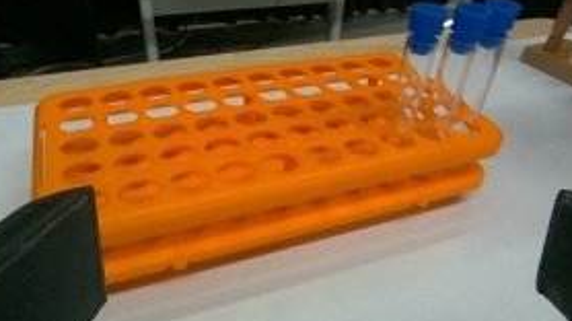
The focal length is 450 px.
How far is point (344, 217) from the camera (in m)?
0.236
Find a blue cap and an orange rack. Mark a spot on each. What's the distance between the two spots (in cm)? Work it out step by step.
Blue cap: at (470, 13), depth ≈ 20.0 cm
Orange rack: at (233, 161), depth ≈ 21.8 cm
Offset across the image ≈ 12.6 cm
Depth offset = 21.8 − 20.0 = 1.8 cm
Distance = √(offset across the image² + depth offset²) = √(12.6² + 1.8²) = 12.7 cm
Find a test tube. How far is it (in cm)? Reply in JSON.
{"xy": [507, 7], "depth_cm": 21.4}
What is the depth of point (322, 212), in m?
0.231
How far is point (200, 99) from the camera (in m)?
0.266
